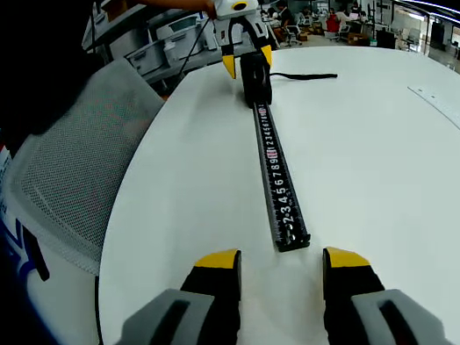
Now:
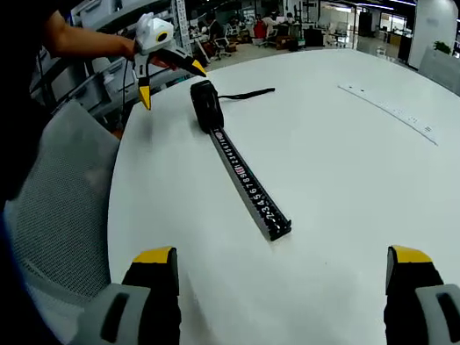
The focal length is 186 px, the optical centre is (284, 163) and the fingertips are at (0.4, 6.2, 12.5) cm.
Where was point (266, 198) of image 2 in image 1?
[291, 196]
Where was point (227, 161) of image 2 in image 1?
[262, 140]
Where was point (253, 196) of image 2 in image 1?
[276, 188]
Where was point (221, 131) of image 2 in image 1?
[266, 107]
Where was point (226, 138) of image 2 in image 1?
[268, 115]
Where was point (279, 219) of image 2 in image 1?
[298, 227]
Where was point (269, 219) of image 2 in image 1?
[286, 225]
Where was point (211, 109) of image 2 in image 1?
[259, 81]
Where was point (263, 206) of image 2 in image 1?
[284, 205]
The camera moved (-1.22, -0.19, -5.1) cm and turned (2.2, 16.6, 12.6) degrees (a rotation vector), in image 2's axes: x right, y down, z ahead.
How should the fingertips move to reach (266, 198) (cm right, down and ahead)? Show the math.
Match in image 1: (291, 196)
Lens distortion: small
Corrected for the turn = (291, 196) rotated by (-2.2, -16.6, -12.6) degrees = (245, 208)
Parallax in x = 245 - 266 = -21 px
Pixels from centre = 245 - 284 = -39 px
Depth = (focal length * move right - pixels from centre * move ahead) / parallax = (186 * (-1.22) - (-39) * (-5.1)) / (-21) = (-226.92 - 198.9) / (-21) = -425.82 / (-21) = 20.3 cm
Right of the camera = (x - centre x) * depth / focal length = (266 - 284) * 20.3 / 186 = -2.0 cm
Down from the camera = (y - centre y) * depth / focal length = (198 - 163) * 20.3 / 186 = 3.8 cm
Offset = (right, down, depth) - fingertips = (-2.0, 3.8, 20.3) - (0.4, 6.2, 12.5) = (-2.4, -2.4, 7.8) cm
Between the fingers? no
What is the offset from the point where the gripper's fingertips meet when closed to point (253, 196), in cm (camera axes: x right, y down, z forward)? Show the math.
Match in image 1: (276, 188)
Lens distortion: small
Corrected for the turn = (276, 188) rotated by (-2.2, -16.6, -12.6) degrees = (227, 204)
Parallax in x = 227 - 253 = -26 px
Pixels from centre = 227 - 284 = -57 px
Depth = (focal length * move right - pixels from centre * move ahead) / parallax = (186 * (-1.22) - (-57) * (-5.1)) / (-26) = (-226.92 - 290.7) / (-26) = -517.62 / (-26) = 19.9 cm
Right of the camera = (x - centre x) * depth / focal length = (253 - 284) * 19.9 / 186 = -3.3 cm
Down from the camera = (y - centre y) * depth / focal length = (196 - 163) * 19.9 / 186 = 3.5 cm
Offset = (right, down, depth) - fingertips = (-3.3, 3.5, 19.9) - (0.4, 6.2, 12.5) = (-3.7, -2.7, 7.4) cm
Between the fingers? no
